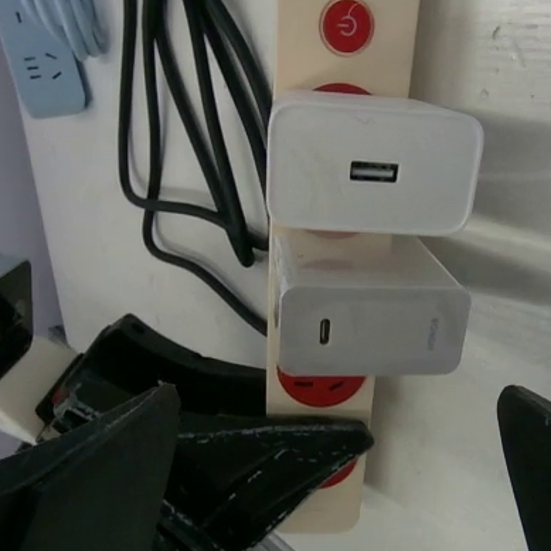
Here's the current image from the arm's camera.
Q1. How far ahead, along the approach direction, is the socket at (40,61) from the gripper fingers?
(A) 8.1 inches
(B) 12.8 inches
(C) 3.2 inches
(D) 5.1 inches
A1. B

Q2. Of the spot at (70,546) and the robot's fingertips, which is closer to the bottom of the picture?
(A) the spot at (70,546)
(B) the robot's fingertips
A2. A

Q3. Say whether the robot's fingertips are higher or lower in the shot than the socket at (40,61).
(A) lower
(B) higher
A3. A

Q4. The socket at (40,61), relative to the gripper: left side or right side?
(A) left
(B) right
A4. A

